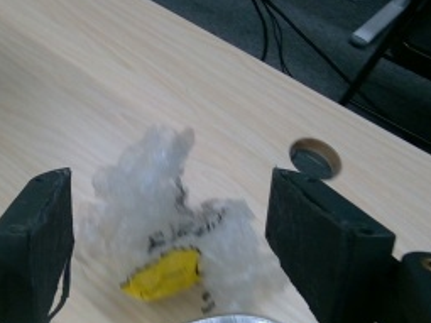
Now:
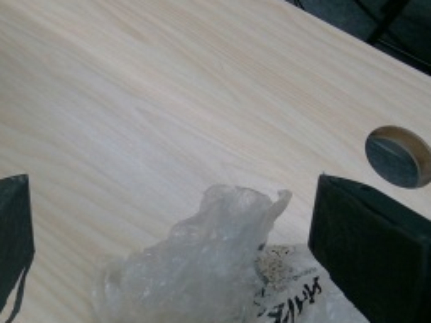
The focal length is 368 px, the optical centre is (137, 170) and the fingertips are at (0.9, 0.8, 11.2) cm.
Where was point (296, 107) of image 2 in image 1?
[240, 121]
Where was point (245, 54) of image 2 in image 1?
[207, 84]
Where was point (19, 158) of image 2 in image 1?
[31, 140]
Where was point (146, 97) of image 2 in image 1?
[129, 107]
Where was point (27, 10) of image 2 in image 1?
[47, 44]
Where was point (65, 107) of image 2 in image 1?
[68, 109]
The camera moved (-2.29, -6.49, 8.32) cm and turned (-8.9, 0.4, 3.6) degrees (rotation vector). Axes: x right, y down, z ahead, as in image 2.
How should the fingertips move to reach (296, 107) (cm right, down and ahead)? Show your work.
Same point in image 1: (240, 121)
Lens distortion: small
Without the rotation = (240, 121) rotated by (8.9, -0.4, -3.6) degrees = (236, 55)
Shift in x = 236 - 296 = -60 px
Pixels from centre = 236 - 137 = 99 px
Depth = (focal length * move right - pixels from centre * move ahead) / shift = (368 * (-2.29) - 99 * 8.32) / (-60) = (-842.72 - 823.68) / (-60) = -1666.4 / (-60) = 27.8 cm
Right of the camera = (x - centre x) * depth / focal length = (296 - 137) * 27.8 / 368 = 12.0 cm
Down from the camera = (y - centre y) * depth / focal length = (107 - 170) * 27.8 / 368 = -4.8 cm
Offset = (right, down, depth) - fingertips = (12.0, -4.8, 27.8) - (0.9, 0.8, 11.2) = (11.1, -5.6, 16.6) cm
Between the fingers? no
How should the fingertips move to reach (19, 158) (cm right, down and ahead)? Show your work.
Same point in image 1: (31, 140)
Lens distortion: small
Without the rotation = (31, 140) rotated by (8.9, -0.4, -3.6) degrees = (22, 88)
Shift in y = 88 - 158 = -70 px
Pixels from centre = 88 - 170 = -82 px
Depth = (focal length * move down - pixels from centre * move ahead) / shift = (368 * (-6.49) - (-82) * 8.32) / (-70) = (-2388.32 - (-682.24)) / (-70) = -1706.08 / (-70) = 24.4 cm
Right of the camera = (x - centre x) * depth / focal length = (19 - 137) * 24.4 / 368 = -7.8 cm
Down from the camera = (y - centre y) * depth / focal length = (158 - 170) * 24.4 / 368 = -0.8 cm
Offset = (right, down, depth) - fingertips = (-7.8, -0.8, 24.4) - (0.9, 0.8, 11.2) = (-8.7, -1.6, 13.2) cm
Between the fingers? no
